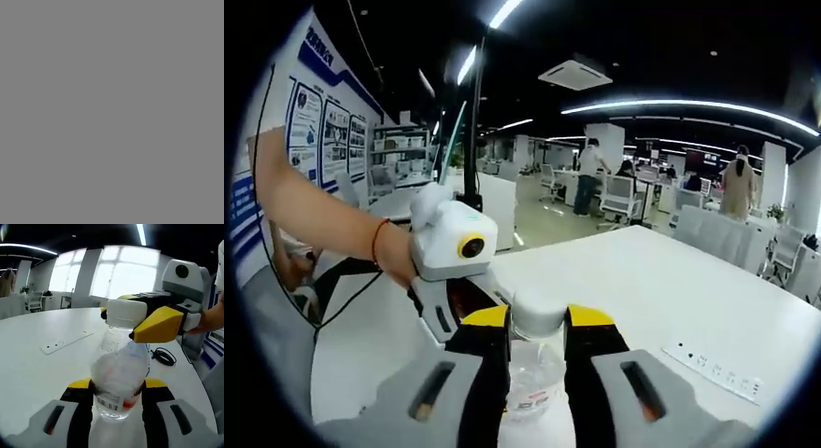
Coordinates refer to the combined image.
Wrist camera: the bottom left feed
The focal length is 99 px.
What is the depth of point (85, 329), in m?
0.539
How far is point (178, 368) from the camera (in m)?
0.357
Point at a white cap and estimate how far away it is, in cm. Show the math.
Pixel: (123, 308)
Opposite edges: (106, 311), (145, 316)
Apparent size = √((145 - 106)² + (316 - 311)²) = 39 px
Actual size ≈ 3.0 cm
Depth = focal length · actual size / apparent size = 99 · 3.0 / 39 = 7.6 cm
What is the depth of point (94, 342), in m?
0.418
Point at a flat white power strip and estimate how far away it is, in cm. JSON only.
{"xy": [65, 341], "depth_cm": 35.6}
